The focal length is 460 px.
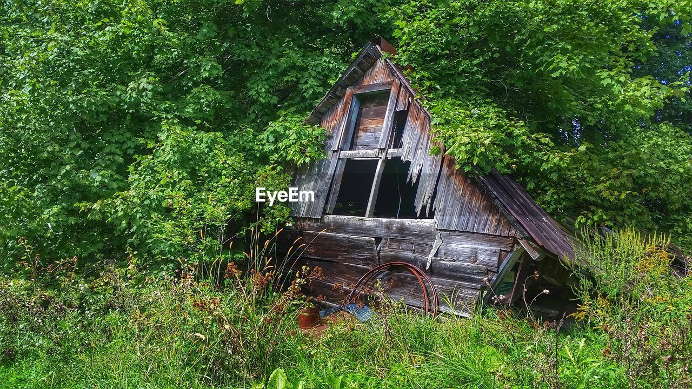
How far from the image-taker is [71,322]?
5.42 metres

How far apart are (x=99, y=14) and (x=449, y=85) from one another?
7.58 m

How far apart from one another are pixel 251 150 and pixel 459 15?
4508mm

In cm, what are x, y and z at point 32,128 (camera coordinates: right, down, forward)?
(-530, -111, 784)

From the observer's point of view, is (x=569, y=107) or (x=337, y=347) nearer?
(x=337, y=347)

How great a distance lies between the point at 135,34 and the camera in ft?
29.5

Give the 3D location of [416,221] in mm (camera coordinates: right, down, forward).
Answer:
(1052, 407, 6906)

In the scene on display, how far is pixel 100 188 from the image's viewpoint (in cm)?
823

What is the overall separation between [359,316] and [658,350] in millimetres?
3961

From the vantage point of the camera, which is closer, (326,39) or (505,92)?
(505,92)

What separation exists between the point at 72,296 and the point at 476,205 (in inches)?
210

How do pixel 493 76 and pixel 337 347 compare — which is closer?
pixel 337 347

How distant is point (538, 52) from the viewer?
298 inches

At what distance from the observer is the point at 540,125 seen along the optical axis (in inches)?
376

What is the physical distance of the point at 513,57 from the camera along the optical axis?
867 centimetres

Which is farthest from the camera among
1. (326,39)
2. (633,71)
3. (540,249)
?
(633,71)

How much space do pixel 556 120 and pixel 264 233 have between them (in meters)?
6.56

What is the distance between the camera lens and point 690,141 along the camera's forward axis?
12.0 meters

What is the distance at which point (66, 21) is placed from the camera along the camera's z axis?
376 inches

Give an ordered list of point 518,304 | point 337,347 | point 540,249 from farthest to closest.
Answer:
point 518,304, point 540,249, point 337,347

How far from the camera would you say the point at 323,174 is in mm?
8336

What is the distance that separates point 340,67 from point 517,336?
675 cm

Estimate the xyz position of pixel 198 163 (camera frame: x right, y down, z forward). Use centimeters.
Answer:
(-255, -53, 803)
